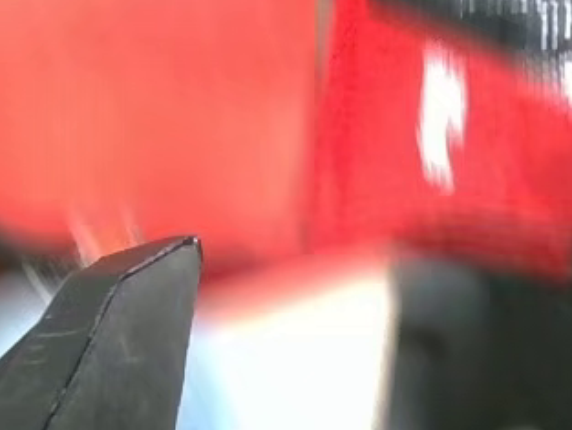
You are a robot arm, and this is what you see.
Looking through the camera, pixel [567, 6] is about 254 mm away.
From the lens, pixel [468, 119] is about 231 mm away.
The camera sees pixel [119, 344] at a depth of 78 mm.
Pixel [364, 15] is at a depth of 239 mm.
Measured in 3D, the distance from pixel [364, 15] to pixel [434, 130] is 47 mm.
In camera coordinates, pixel [569, 194] has a depth of 229 mm.
